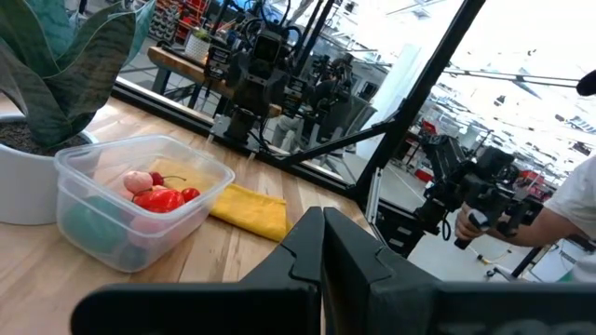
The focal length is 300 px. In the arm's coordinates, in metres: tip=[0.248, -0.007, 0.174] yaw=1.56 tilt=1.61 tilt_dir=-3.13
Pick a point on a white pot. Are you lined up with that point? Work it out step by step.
White pot: pixel (28, 170)
Where the gripper would land, going straight down: below the image
Error right in the image ≈ -0.213 m
Error up in the image ≈ 0.151 m
Image right, in the arm's axes = (cos(yaw), sin(yaw)) = (cos(1.56), sin(1.56)) = (0.011, 1.000)
Image up, in the arm's axes = (-sin(yaw), cos(yaw)) = (-1.000, 0.011)
Move = error right × image right + error up × image up = -0.213 × (0.011, 1.000) + 0.151 × (-1.000, 0.011) = (-0.153, -0.211) m
Target = tip + move = (0.248, -0.007) + (-0.153, -0.211) = (0.095, -0.218) m
Distance to move = √((-0.153)² + (-0.211)²) = 0.261 m
Lined up (within 0.02 m)? 0.261 ≥ 0.02, so no
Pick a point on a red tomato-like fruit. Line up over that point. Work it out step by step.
Red tomato-like fruit: pixel (162, 200)
Where the gripper would land, going straight down: below the image
Error right in the image ≈ -0.110 m
Error up in the image ≈ 0.205 m
Image right, in the arm's axes = (cos(yaw), sin(yaw)) = (cos(1.56), sin(1.56)) = (0.011, 1.000)
Image up, in the arm's axes = (-sin(yaw), cos(yaw)) = (-1.000, 0.011)
Move = error right × image right + error up × image up = -0.110 × (0.011, 1.000) + 0.205 × (-1.000, 0.011) = (-0.206, -0.108) m
Target = tip + move = (0.248, -0.007) + (-0.206, -0.108) = (0.042, -0.115) m
Distance to move = √((-0.206)² + (-0.108)²) = 0.233 m
Lined up before the move (within 0.02 m)? 0.233 ≥ 0.02, so no
